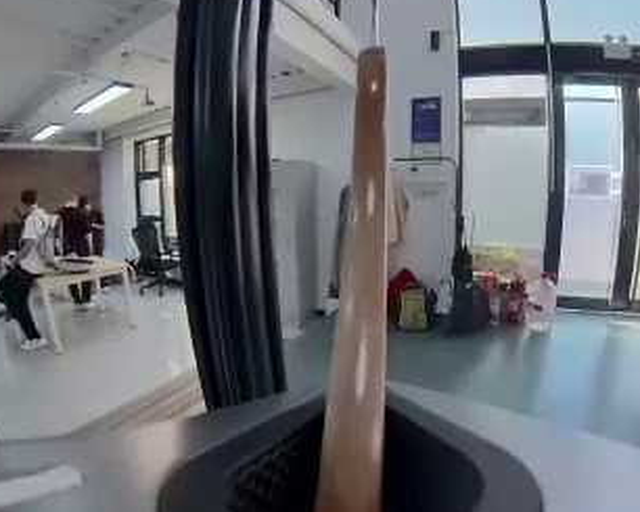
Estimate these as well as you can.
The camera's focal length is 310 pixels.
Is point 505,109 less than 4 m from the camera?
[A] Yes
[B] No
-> [A] Yes
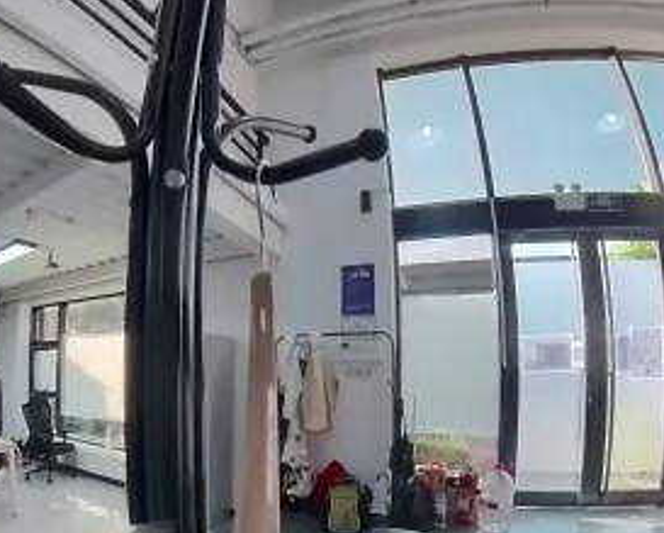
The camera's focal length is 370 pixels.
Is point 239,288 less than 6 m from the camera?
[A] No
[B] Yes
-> [B] Yes
